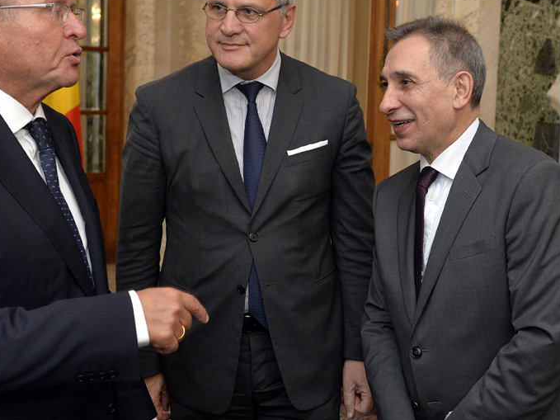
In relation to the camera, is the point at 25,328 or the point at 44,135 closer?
the point at 25,328

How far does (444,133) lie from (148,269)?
0.96 meters

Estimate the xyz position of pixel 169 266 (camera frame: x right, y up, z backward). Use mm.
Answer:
(-330, -168, -2359)

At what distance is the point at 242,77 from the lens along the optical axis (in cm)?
232

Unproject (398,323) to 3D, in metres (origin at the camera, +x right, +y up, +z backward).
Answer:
(0.31, -0.29, -2.06)

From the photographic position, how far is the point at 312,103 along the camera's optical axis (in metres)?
2.35

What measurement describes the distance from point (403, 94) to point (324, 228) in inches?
20.1

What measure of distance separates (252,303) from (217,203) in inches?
11.9

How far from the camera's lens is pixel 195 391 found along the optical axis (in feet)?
7.51

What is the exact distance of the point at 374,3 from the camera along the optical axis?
215 inches

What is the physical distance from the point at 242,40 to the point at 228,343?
855 mm

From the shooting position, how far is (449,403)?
77.1 inches

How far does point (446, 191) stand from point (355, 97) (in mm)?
504

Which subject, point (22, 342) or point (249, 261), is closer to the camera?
point (22, 342)

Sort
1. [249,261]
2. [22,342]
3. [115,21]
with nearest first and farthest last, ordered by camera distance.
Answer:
1. [22,342]
2. [249,261]
3. [115,21]

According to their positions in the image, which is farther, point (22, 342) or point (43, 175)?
point (43, 175)

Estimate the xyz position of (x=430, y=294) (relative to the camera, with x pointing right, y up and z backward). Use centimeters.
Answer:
(37, -21, -196)

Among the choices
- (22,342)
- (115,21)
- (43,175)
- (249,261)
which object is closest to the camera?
(22,342)

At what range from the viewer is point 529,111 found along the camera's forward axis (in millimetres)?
4521

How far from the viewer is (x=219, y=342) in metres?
2.26

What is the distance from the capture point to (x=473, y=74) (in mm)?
2042

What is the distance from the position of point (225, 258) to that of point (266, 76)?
1.81 feet

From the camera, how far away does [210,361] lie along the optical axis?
7.43ft
